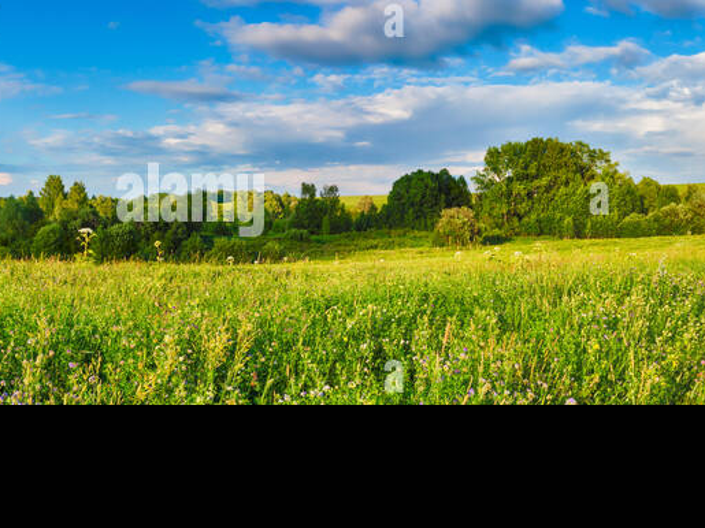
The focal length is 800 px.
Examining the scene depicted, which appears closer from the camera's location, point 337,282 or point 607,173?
point 337,282

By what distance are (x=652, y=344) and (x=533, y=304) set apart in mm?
1732

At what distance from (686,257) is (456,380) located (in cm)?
1641

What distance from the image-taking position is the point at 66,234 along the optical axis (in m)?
50.3

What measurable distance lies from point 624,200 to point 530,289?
64374 millimetres

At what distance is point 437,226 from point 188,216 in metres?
21.0

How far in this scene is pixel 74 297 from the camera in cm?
818

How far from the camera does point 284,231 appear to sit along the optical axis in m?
77.7

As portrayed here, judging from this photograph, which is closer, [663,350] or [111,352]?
[111,352]

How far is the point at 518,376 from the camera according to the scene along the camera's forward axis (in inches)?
240

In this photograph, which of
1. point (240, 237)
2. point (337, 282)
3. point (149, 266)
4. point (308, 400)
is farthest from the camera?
point (240, 237)

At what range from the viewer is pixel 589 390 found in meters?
5.98

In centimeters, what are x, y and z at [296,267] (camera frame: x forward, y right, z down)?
(1855, -136, 8)

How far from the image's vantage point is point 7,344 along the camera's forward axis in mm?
5648

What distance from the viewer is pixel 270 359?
20.1 feet

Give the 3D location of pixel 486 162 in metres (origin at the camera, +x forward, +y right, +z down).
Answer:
(74.03, 11.20, -8.97)

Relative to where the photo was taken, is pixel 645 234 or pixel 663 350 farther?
pixel 645 234

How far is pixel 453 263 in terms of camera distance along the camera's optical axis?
19.1m

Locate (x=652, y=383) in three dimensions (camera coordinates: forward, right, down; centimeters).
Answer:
(619, 205, 85)

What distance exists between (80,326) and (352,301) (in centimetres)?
348

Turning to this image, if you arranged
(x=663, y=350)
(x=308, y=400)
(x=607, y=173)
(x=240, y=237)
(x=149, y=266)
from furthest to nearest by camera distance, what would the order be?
(x=607, y=173) > (x=240, y=237) > (x=149, y=266) > (x=663, y=350) > (x=308, y=400)

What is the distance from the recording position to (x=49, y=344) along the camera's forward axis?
5.49 meters

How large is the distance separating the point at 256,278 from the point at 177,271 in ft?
7.93
